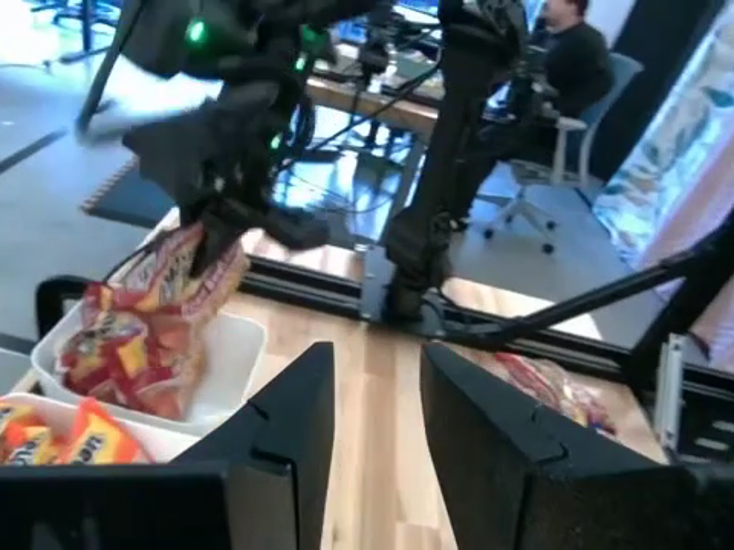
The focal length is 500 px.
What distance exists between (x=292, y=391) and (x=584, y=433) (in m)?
0.043

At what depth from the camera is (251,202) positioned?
0.380 metres

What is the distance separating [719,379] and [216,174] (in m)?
0.837

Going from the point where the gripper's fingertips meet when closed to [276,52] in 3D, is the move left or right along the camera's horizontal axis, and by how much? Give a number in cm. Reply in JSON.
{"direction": "left", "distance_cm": 6.5}

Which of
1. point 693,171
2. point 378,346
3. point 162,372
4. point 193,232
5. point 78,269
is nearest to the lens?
point 193,232

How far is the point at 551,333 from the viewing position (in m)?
0.800

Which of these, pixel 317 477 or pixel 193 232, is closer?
pixel 317 477

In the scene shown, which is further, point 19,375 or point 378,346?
point 19,375

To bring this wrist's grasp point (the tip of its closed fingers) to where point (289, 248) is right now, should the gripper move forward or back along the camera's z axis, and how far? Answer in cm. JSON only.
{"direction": "forward", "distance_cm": 25.2}

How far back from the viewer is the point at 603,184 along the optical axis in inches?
172.75

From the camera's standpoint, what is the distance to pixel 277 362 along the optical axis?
2.028ft

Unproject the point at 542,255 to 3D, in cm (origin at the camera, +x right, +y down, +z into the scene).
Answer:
(112.4, -12.2, 329.1)

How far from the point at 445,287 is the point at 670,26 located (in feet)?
12.678

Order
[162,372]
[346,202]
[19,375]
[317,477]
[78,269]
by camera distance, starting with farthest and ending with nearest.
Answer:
[346,202]
[78,269]
[19,375]
[162,372]
[317,477]

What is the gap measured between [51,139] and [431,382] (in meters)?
3.317

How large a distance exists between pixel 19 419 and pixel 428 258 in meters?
0.492

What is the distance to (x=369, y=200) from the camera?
312.8 cm

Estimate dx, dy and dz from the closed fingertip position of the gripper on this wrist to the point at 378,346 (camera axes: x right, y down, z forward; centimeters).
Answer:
(1.2, 8.0, 58.8)

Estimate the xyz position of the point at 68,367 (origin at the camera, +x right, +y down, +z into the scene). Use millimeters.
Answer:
(-266, 82, 419)

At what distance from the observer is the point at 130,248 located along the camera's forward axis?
207.1 cm

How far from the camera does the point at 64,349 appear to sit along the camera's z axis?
0.430 m

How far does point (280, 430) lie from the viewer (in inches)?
2.60

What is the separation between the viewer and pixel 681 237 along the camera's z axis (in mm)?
3227

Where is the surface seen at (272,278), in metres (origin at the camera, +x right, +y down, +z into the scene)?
(-0.144, 0.006, 0.748)

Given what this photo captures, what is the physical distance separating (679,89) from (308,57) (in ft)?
14.007

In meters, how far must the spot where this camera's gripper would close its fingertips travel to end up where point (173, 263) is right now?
0.357

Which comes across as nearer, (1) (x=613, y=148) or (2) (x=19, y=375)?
(2) (x=19, y=375)
